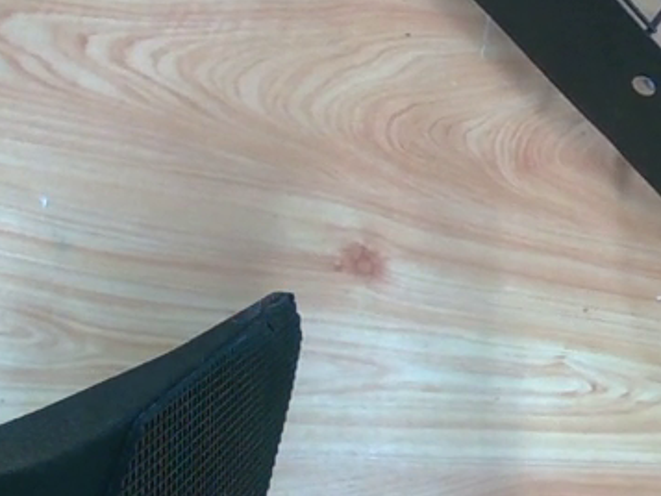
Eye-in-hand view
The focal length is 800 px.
**Question:** Is distance camera to the spot at (x=243, y=67) smaller than 160 mm?
(A) Yes (B) No
**Answer:** B

**Question:** Depth ordering question: the spot at (x=484, y=69) in front of the spot at (x=65, y=269) relative to the camera?
(A) No (B) Yes
**Answer:** A

**Question:** Give the depth of the spot at (x=295, y=180) relative to the camera.
(A) 267 mm (B) 492 mm (C) 145 mm (D) 907 mm
**Answer:** A

**Question:** The spot at (x=247, y=293) — depth?
(A) 138 mm (B) 74 mm (C) 257 mm (D) 40 mm
**Answer:** C

**Question:** Which is the far one, the spot at (x=643, y=126) or the spot at (x=123, y=408)?
(A) the spot at (x=123, y=408) (B) the spot at (x=643, y=126)
**Answer:** B

**Question:** Tell me how far it is between the spot at (x=243, y=67) and the spot at (x=484, y=69).
(A) 20 mm (B) 90 mm (C) 33 mm (D) 55 mm
**Answer:** B

